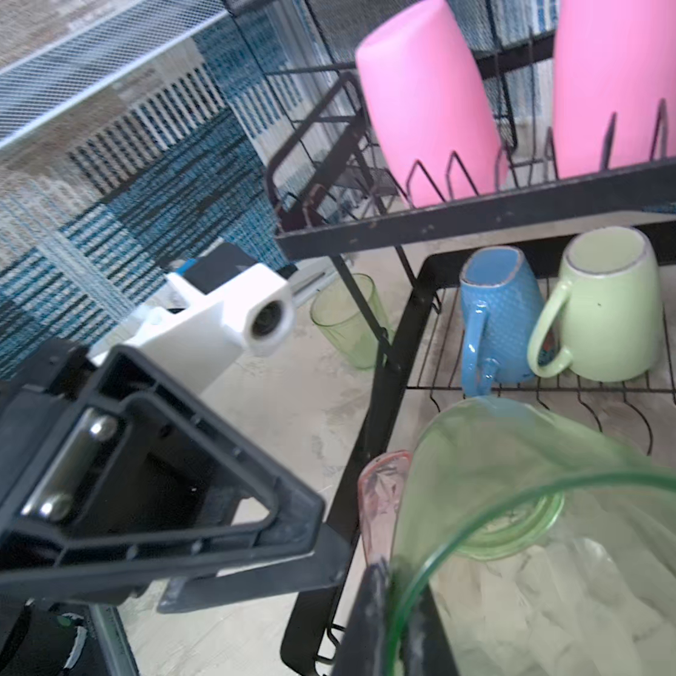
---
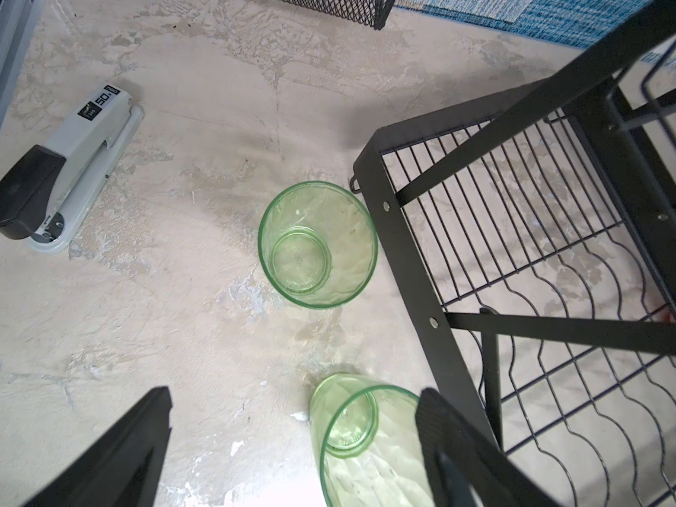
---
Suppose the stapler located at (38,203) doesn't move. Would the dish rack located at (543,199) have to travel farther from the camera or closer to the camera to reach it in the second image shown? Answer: Closer
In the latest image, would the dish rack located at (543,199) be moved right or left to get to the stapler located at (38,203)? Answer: Left
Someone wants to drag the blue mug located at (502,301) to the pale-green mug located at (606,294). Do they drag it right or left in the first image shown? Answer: Right
